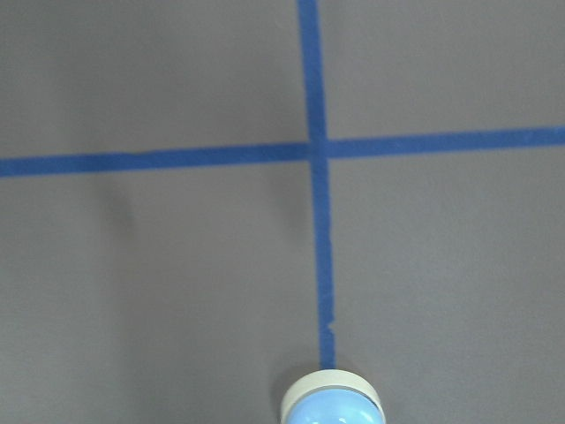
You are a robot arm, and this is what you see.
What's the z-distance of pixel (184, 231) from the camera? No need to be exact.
23 cm
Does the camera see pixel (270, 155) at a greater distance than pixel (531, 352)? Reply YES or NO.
NO
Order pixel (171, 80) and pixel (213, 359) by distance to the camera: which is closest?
pixel (171, 80)
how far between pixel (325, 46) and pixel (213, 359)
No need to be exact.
20 cm
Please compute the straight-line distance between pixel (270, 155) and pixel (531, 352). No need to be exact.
20 cm
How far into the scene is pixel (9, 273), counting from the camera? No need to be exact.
24 cm
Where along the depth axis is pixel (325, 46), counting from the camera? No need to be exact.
20 cm
